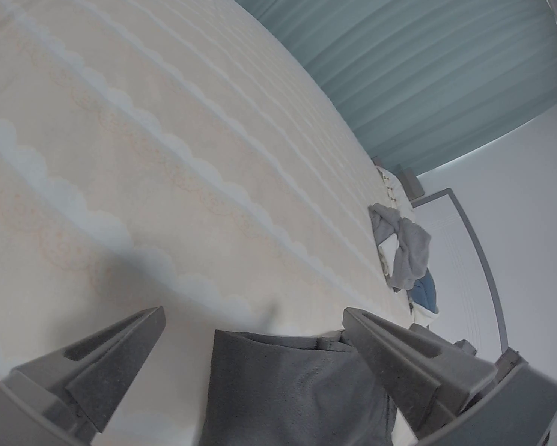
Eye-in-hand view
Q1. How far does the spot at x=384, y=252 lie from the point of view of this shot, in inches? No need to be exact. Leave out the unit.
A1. 16

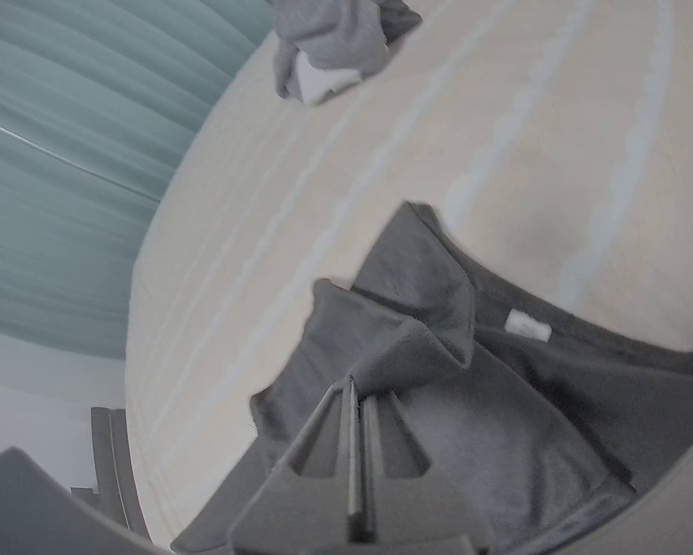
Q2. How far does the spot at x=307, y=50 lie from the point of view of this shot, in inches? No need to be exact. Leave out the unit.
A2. 8

